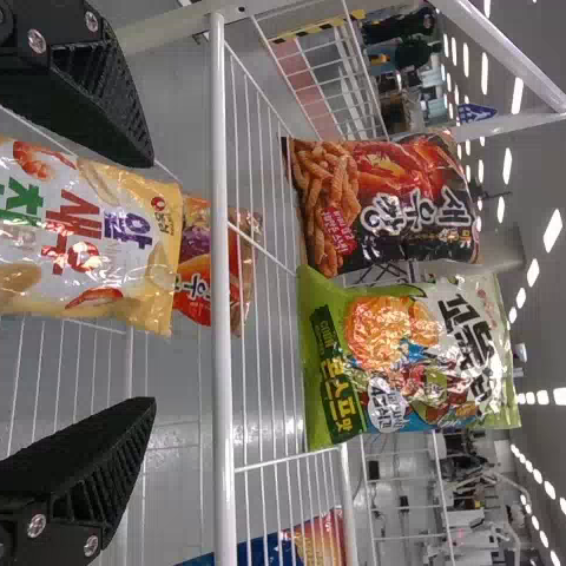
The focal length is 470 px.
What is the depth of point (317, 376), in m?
0.410
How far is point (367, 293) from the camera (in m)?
0.433
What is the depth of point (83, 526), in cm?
10.8
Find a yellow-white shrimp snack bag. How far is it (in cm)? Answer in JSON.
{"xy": [64, 230], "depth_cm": 42.5}
